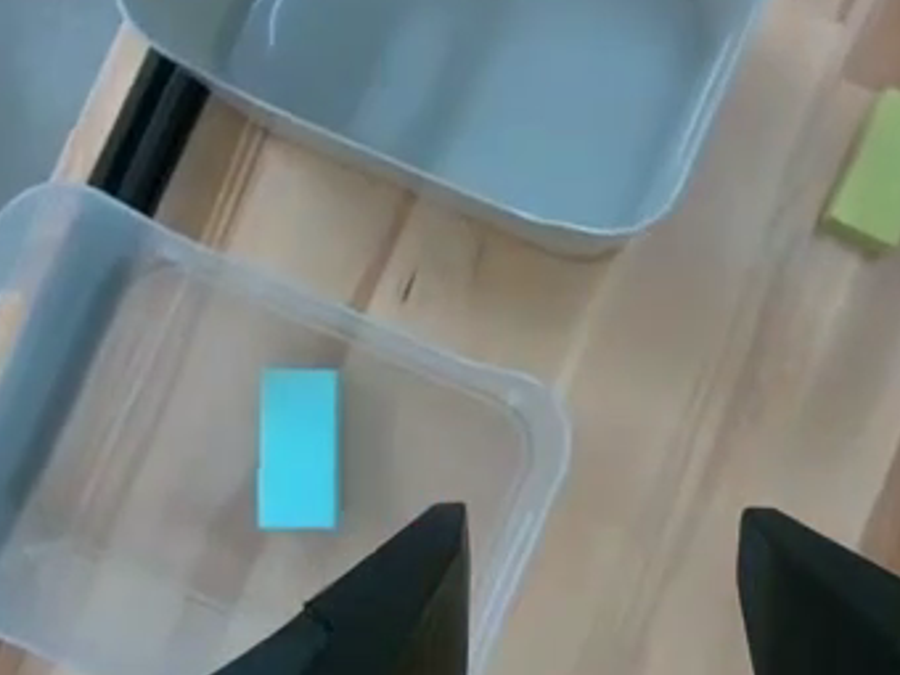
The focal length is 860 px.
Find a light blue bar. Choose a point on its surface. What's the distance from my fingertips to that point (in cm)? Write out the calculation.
Where the fingertips would meet: pixel (630, 552), depth ~ 11.0 cm
Light blue bar: pixel (300, 390), depth ~ 32.2 cm
Ahead = object depth - fingertip depth = 32.2 - 11.0 = 21.2 cm
Right of the fingertips ~ -10.4 cm
Down from the fingertips ~ -2.4 cm
Distance = sqrt(ahead**2 + right**2 + down**2) = sqrt(21.2**2 + (-10.4)**2 + (-2.4)**2) = 23.7 cm
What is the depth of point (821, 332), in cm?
34.7
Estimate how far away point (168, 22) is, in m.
0.295
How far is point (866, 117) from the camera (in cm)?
35.2
